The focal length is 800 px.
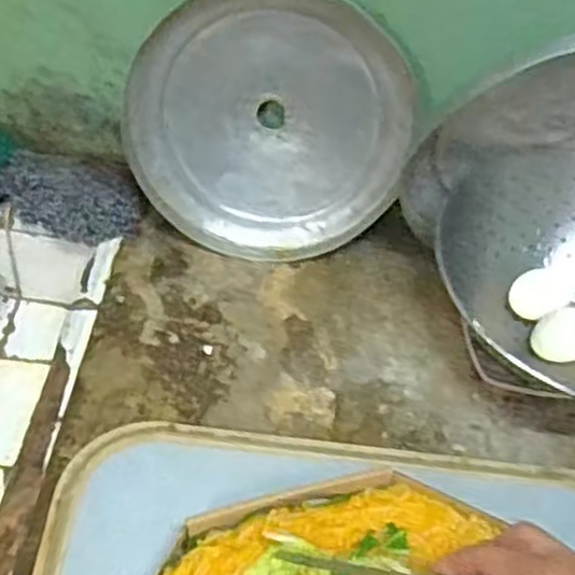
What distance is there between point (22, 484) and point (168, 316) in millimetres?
185

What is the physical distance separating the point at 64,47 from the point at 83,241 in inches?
6.50

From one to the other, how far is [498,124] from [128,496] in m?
0.408

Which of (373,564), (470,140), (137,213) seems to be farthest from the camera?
(137,213)

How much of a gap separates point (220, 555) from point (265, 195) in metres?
0.344

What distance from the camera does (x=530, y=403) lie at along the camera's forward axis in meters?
0.666

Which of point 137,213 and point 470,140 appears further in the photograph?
point 137,213

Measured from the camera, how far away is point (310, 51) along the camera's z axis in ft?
2.204

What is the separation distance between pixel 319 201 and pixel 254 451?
0.248 m

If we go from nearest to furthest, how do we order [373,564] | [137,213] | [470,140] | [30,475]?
[373,564], [30,475], [470,140], [137,213]

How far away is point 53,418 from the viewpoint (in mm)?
628

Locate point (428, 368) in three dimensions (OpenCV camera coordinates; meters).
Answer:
(0.119, 0.070, 0.677)

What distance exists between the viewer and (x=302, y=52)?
67.3 cm

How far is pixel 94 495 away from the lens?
570mm

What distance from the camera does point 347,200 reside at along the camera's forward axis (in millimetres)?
732

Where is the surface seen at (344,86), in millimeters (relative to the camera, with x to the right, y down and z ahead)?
(47, -166, 684)

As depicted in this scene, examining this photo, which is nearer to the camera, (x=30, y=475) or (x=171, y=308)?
(x=30, y=475)

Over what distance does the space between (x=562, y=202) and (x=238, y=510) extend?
38.9 centimetres

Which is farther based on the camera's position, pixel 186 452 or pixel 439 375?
pixel 439 375

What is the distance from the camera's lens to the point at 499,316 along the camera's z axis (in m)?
0.687

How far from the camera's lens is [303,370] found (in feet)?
2.203

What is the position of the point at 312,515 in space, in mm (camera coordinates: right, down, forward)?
(18, 157, 541)

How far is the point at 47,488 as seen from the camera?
587 millimetres
